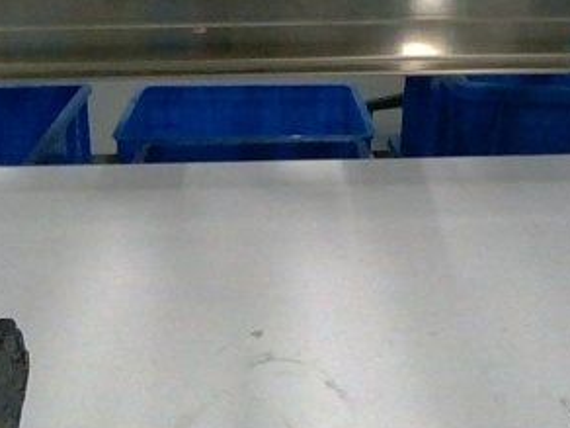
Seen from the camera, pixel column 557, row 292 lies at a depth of 43.5 centimeters.
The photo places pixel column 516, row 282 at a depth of 44.2 centimeters.
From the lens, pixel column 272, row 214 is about 50.3 centimeters away.
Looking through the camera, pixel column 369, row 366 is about 38.7 centimeters away.
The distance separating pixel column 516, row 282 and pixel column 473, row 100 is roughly 40.3 centimeters.
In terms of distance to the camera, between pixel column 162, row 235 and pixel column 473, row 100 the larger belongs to pixel column 473, row 100.
